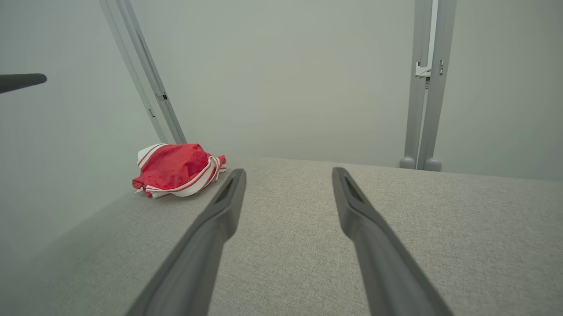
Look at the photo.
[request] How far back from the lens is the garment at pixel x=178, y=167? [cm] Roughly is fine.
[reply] 39 cm.
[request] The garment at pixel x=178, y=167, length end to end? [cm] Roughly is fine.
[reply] 17 cm.
